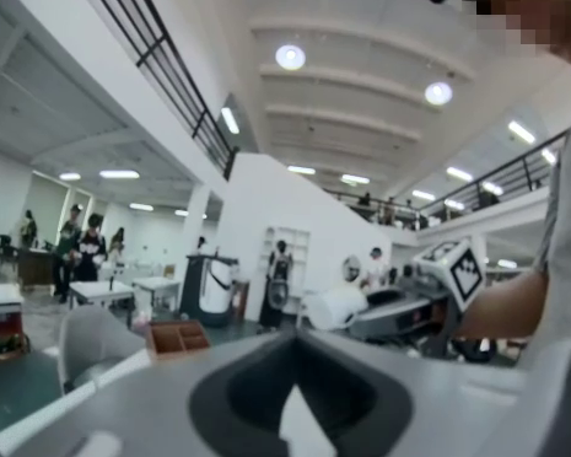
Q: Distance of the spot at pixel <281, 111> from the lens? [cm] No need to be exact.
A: 570
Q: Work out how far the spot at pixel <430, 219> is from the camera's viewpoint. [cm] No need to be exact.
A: 529
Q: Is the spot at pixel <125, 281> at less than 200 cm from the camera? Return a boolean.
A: False
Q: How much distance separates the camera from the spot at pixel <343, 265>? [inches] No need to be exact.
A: 149
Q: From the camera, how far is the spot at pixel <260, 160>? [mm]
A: 4379
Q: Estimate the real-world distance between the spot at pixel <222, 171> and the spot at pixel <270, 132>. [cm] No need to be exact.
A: 365
